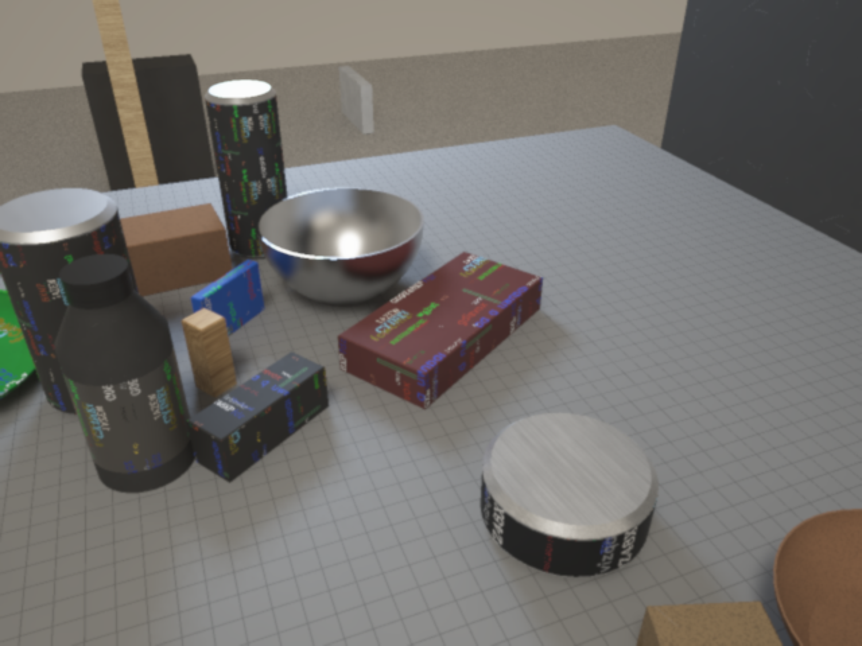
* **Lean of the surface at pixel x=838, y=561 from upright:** 41°
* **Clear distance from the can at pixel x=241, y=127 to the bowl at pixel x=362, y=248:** 0.7 inches
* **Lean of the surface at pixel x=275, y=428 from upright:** 0°
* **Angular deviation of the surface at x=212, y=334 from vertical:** 1°
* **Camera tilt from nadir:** 57°
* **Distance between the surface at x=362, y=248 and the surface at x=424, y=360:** 7.1 inches
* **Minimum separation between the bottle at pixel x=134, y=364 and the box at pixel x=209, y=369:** 1.2 inches
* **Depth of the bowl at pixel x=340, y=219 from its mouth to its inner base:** 2.2 inches
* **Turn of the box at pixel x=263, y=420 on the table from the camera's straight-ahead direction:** 35°
